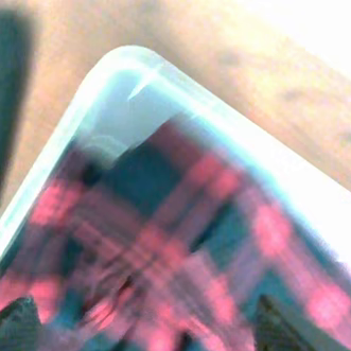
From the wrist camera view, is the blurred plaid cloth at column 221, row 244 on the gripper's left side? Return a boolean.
False
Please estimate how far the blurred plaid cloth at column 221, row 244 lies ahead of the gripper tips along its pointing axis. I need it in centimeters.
11.1 centimeters.
